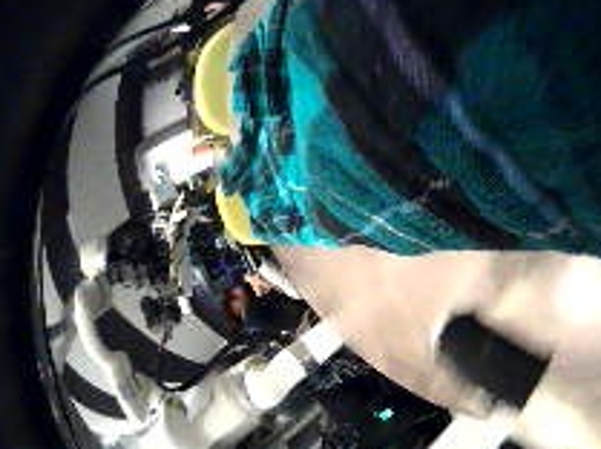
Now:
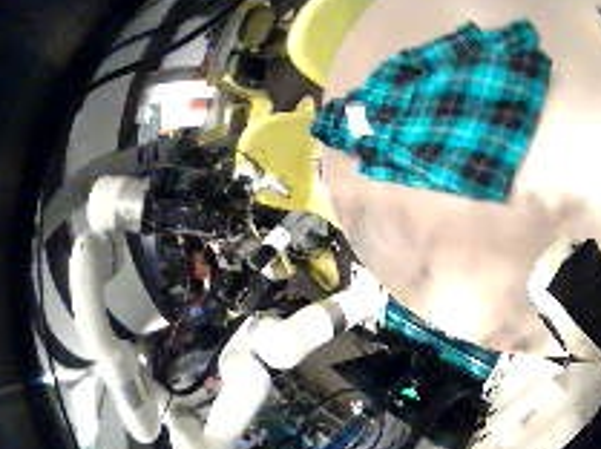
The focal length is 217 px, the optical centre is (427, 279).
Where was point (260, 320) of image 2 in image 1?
[245, 372]
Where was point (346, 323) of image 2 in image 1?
[316, 361]
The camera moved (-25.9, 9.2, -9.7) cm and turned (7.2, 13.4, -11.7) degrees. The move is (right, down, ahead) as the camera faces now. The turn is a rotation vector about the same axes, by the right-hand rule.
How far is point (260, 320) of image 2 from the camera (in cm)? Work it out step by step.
In image 1: (245, 372)
Lens distortion: too large to triangulate
Depth ≈ 37.5 cm
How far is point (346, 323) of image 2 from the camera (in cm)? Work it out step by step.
In image 1: (316, 361)
Lens distortion: too large to triangulate
Depth ≈ 50.7 cm
